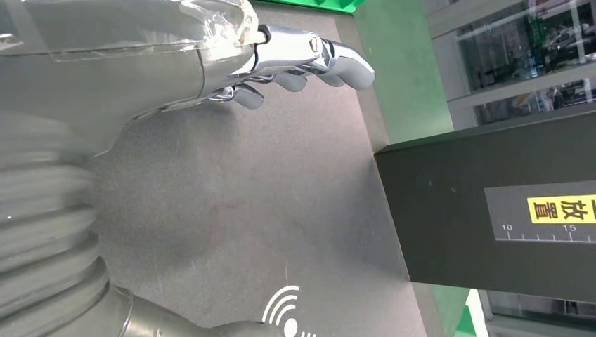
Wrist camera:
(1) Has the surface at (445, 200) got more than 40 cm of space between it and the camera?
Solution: nope
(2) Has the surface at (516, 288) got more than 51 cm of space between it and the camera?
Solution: nope
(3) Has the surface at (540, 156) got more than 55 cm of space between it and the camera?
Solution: nope
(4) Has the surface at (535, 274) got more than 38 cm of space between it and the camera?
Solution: nope
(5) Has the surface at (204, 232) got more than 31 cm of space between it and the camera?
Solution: nope
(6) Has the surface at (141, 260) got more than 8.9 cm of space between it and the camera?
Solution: yep
